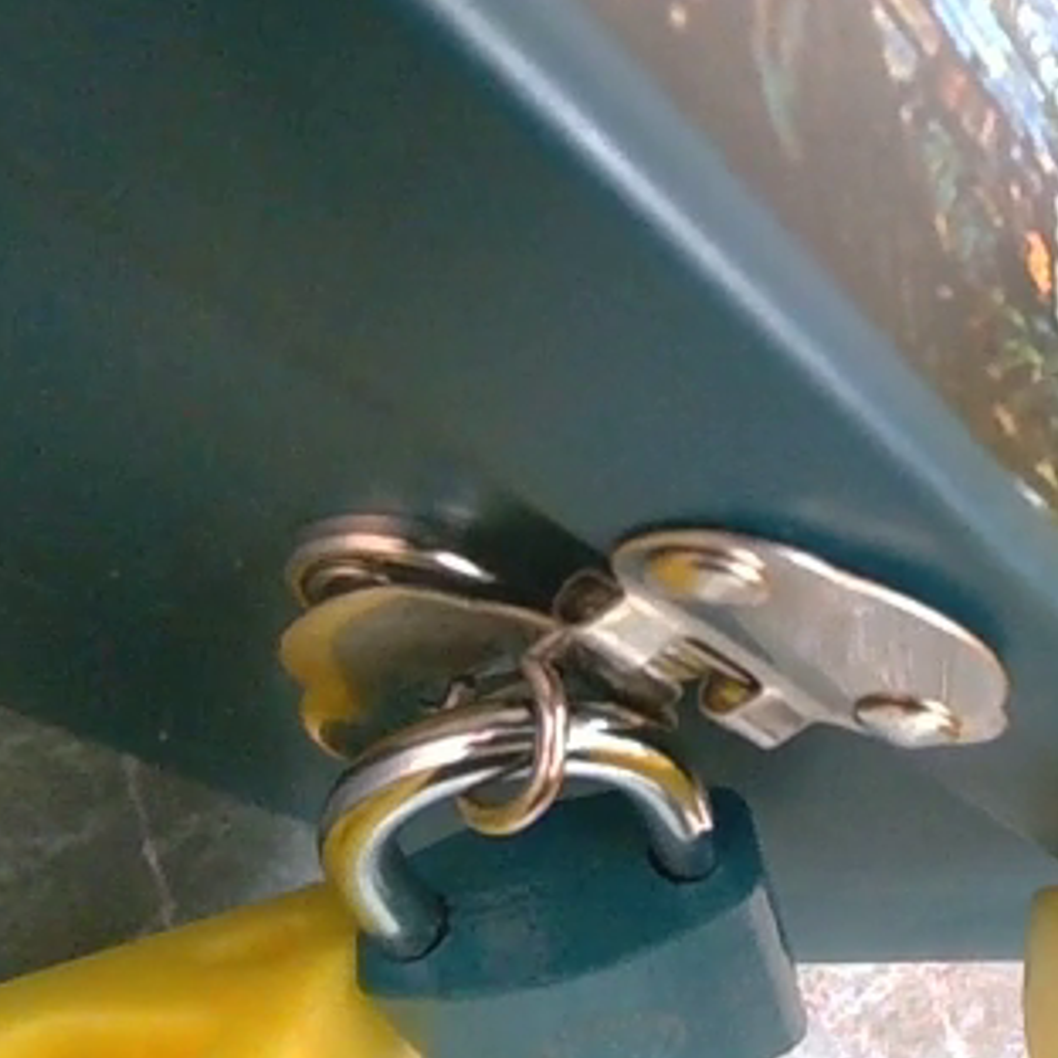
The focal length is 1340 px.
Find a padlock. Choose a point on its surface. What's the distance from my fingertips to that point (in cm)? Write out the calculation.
Where the fingertips would meet: at (726, 941), depth ~ 9.4 cm
Padlock: at (584, 968), depth ~ 7.7 cm
Forward = object depth - fingertip depth = 7.7 - 9.4 = -1.7 cm
Right of the fingertips ~ -0.8 cm
Down from the fingertips ~ -0.4 cm
Straight-line distance = sqrt(forward**2 + right**2 + down**2) = sqrt((-1.7)**2 + (-0.8)**2 + (-0.4)**2) = 1.9 cm
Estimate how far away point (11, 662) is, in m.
0.085
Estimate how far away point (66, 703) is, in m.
0.089
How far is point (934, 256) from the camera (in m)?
0.064
